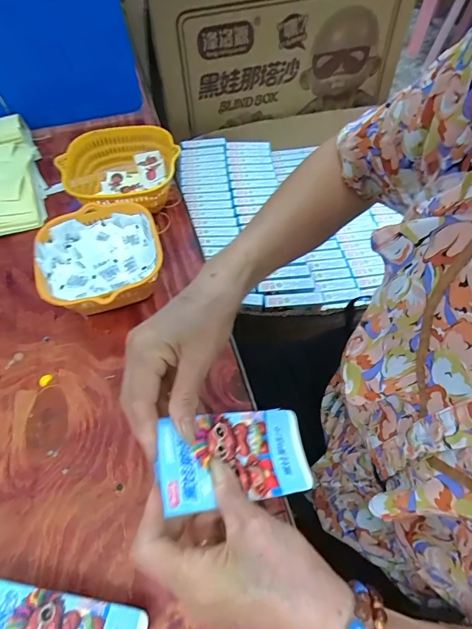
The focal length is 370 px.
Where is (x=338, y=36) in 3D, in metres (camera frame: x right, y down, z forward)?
(0.204, -0.554, 0.747)

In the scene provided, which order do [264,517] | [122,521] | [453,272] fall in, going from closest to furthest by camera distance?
1. [453,272]
2. [264,517]
3. [122,521]

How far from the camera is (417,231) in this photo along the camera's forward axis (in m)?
0.217

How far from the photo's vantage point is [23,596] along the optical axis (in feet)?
0.895

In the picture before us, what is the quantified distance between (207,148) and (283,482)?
0.679 metres

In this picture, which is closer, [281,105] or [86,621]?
[86,621]

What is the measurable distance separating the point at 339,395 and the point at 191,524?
0.710ft

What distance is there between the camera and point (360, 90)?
2.794 feet

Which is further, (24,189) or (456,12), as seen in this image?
(456,12)

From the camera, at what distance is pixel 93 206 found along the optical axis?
1.504 ft

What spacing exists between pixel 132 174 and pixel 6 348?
311 mm

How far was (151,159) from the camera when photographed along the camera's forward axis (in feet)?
1.865

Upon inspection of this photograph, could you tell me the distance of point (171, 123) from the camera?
77.1 centimetres

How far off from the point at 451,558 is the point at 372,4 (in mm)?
915

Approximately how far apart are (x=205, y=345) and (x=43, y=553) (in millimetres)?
239

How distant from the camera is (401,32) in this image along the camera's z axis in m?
0.804

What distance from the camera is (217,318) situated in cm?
28.0

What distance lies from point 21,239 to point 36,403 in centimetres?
24.7

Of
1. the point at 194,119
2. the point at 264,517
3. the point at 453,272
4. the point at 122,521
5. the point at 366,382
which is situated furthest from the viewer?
the point at 194,119

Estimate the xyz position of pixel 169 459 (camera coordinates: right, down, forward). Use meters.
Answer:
(-0.047, 0.103, 0.267)

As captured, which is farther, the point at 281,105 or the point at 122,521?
the point at 281,105

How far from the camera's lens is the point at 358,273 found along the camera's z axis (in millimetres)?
686

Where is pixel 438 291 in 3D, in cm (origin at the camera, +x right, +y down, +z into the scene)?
(11.3, -1.3, 20.9)
